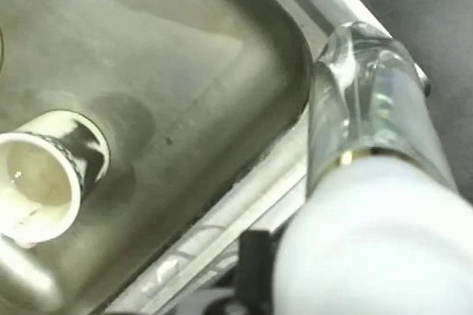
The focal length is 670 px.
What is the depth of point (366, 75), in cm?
22.1
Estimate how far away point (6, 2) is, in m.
0.523
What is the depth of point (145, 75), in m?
0.530
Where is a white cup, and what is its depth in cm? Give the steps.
Pixel: (36, 166)
Opposite edges: (20, 127), (65, 230)
Span in pixels = √((65 - 20)² + (230 - 127)²) = 112 px
Actual span ≈ 8.1 cm
Distance = focal length × actual span / span in pixels = 670 × 8.1 / 112 = 48.5 cm
